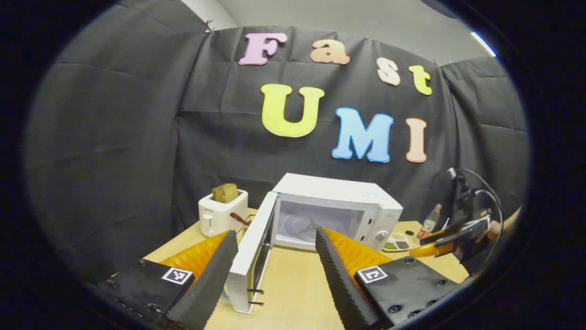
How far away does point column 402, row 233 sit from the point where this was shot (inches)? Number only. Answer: 26.8
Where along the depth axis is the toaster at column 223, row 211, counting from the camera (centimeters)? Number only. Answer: 52.2
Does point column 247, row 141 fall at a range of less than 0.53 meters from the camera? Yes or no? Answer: no
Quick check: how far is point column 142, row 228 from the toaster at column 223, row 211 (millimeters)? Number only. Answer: 608
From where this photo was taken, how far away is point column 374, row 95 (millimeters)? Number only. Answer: 888
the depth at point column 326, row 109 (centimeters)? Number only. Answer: 91.5
